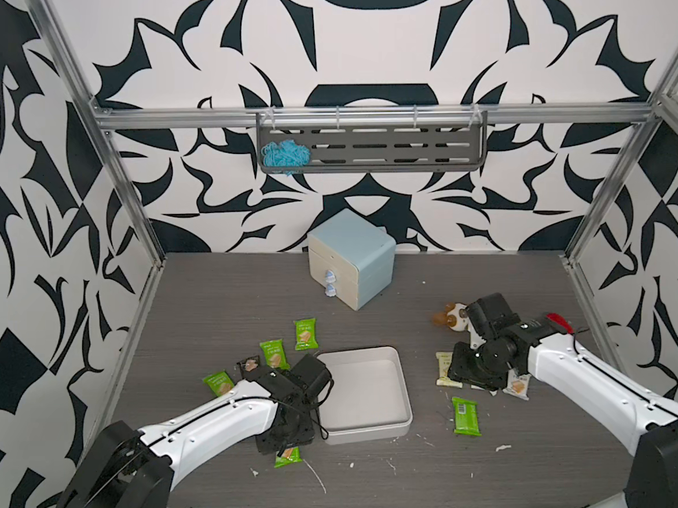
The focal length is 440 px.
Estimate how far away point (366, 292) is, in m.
1.04
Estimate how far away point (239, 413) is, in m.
0.55
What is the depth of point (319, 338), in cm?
104.4
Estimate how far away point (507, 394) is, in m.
0.95
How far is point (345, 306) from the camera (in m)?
1.11
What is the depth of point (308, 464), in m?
0.87
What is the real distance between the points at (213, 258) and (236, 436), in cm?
81.2
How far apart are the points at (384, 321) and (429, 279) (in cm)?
19.7
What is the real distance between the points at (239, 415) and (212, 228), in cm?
77.0
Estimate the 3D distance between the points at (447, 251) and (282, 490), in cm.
77.7
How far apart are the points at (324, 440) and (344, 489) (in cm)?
9.8
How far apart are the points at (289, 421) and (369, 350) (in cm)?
34.7
